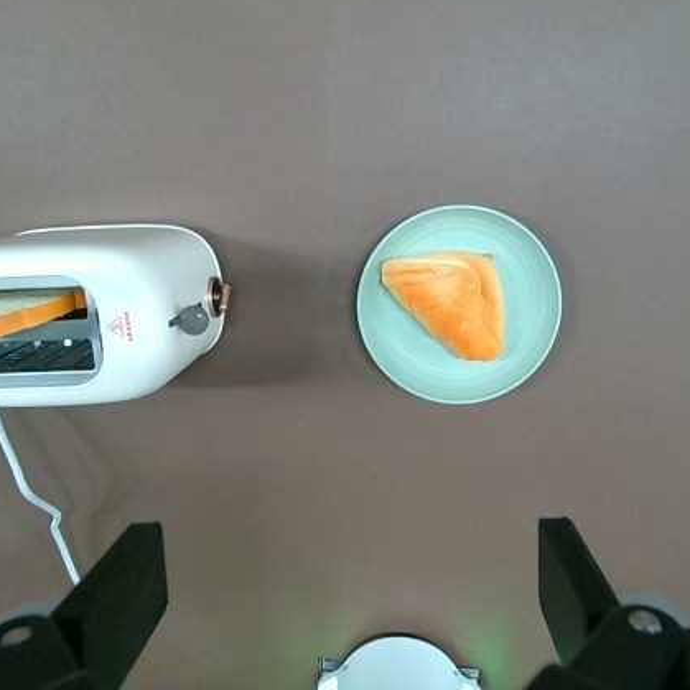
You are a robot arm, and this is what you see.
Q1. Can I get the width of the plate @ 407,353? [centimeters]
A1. 20 centimeters

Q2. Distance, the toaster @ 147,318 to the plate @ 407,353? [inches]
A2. 10 inches

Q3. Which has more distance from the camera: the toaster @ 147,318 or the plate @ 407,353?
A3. the plate

